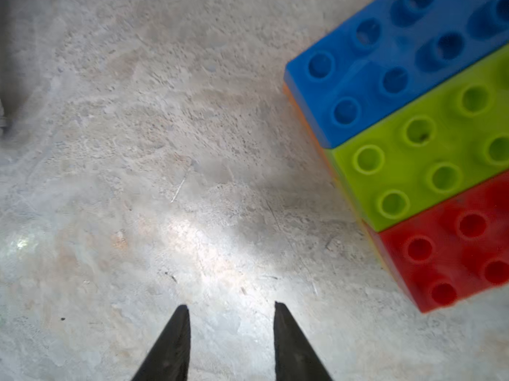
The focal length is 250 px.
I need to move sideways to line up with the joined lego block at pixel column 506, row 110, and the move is 8.0 cm to the right.
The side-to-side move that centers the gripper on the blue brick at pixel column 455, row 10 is 6.5 cm to the right.
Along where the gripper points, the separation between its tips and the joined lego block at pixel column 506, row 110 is 1.0 cm.
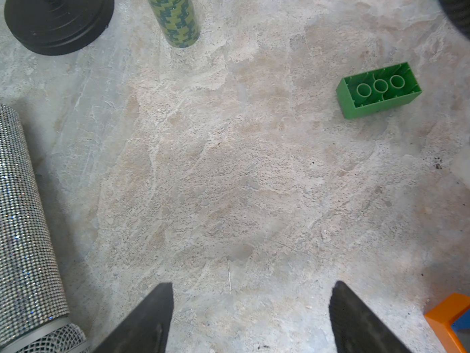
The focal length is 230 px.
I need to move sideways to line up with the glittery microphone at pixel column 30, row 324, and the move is 13.9 cm to the left.
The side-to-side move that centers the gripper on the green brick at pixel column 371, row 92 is 10.8 cm to the right.
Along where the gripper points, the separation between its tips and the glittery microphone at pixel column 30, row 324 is 2.1 cm.
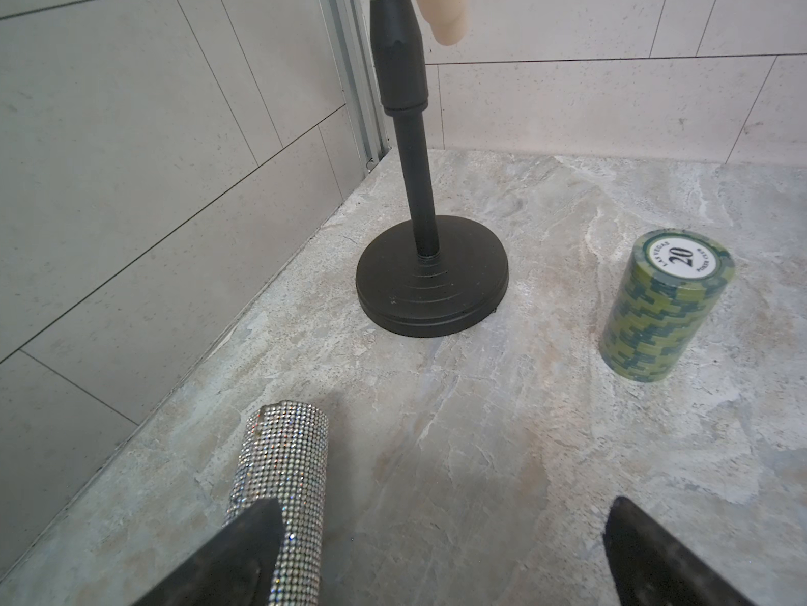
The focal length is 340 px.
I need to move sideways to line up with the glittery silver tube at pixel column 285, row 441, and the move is 7.0 cm to the left.
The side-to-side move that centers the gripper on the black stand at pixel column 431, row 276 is 0.9 cm to the left.
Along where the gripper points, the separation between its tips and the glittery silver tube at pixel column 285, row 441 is 4.9 cm.
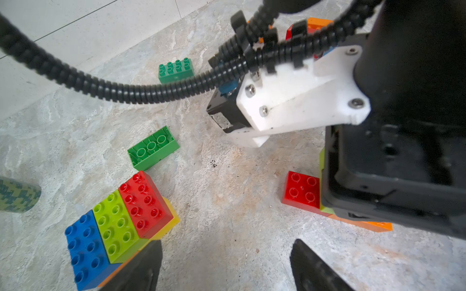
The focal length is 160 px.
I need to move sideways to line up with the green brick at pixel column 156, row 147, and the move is 9.7 cm to the left.
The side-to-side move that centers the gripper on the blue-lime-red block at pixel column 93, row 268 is 11.9 cm to the left.
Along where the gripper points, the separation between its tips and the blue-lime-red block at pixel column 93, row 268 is 2.3 cm.
